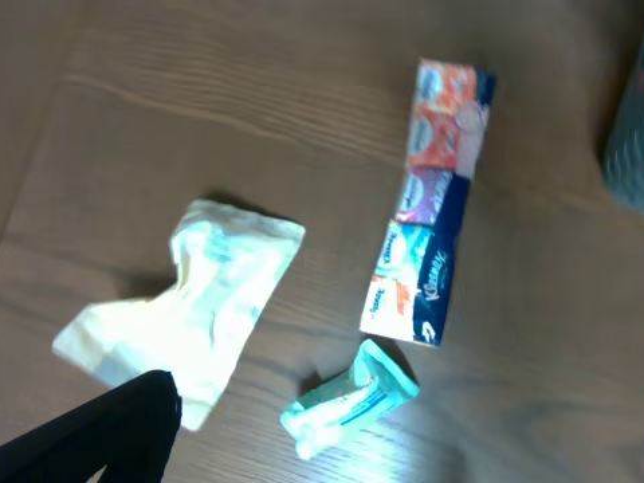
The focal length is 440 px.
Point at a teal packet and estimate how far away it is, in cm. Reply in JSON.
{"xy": [352, 400], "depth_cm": 38.9}
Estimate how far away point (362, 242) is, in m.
0.459
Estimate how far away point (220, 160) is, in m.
0.481
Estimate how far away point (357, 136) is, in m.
0.474
